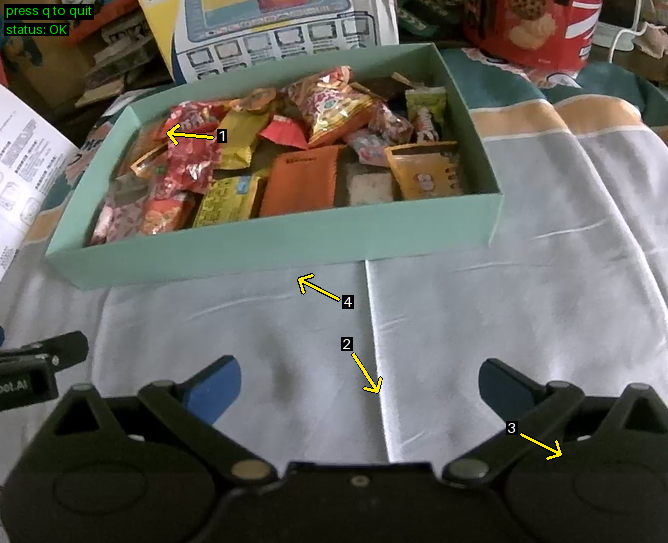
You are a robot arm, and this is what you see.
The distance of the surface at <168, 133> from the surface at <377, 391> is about 348 millimeters.
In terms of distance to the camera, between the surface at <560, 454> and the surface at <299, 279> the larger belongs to the surface at <299, 279>.
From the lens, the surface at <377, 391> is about 221 millimeters away.
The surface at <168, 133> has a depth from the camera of 370 millimeters.
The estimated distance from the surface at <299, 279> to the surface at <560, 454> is 233 millimeters.
